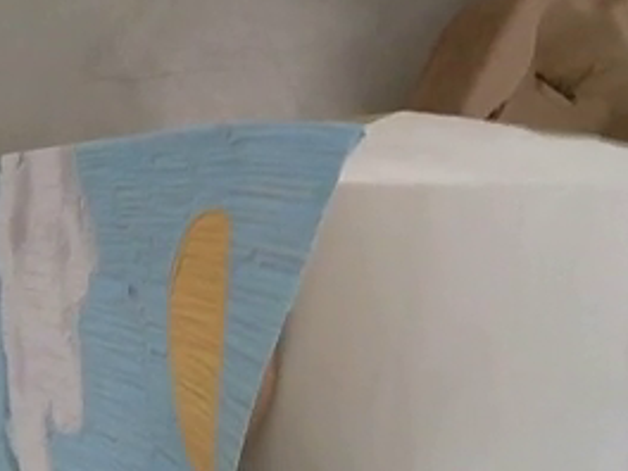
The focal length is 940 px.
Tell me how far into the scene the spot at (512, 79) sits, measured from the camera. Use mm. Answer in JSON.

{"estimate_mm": 335}

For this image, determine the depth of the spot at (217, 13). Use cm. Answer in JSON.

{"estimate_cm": 37.9}

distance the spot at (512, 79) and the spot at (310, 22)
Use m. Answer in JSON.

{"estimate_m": 0.100}

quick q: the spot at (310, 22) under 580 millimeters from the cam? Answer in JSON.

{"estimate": true}

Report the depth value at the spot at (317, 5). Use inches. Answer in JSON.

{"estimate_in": 15.6}

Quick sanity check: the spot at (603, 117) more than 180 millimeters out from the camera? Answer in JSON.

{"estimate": true}

